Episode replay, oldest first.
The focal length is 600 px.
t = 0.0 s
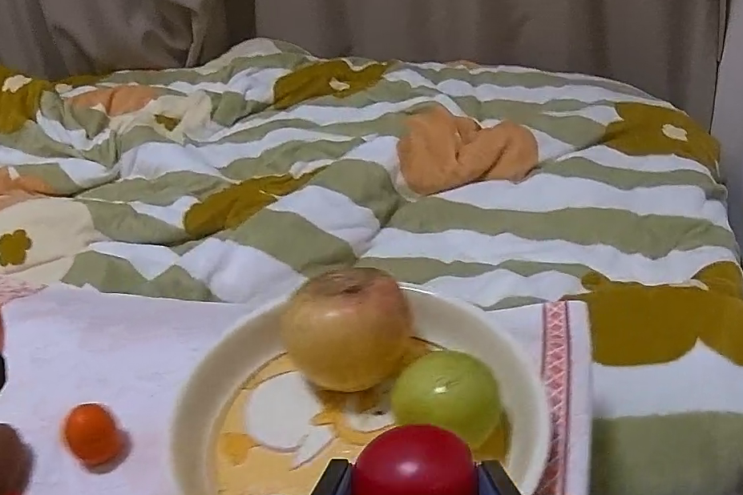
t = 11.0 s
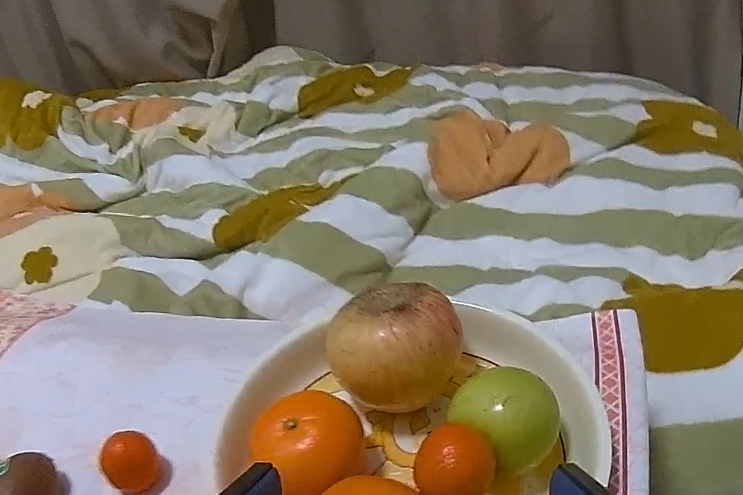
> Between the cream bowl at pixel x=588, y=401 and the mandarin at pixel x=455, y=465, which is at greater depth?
The cream bowl.
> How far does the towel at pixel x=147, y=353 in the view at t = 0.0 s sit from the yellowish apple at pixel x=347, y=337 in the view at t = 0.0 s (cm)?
17.0 centimetres.
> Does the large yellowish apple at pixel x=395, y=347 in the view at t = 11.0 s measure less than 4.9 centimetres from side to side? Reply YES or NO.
NO.
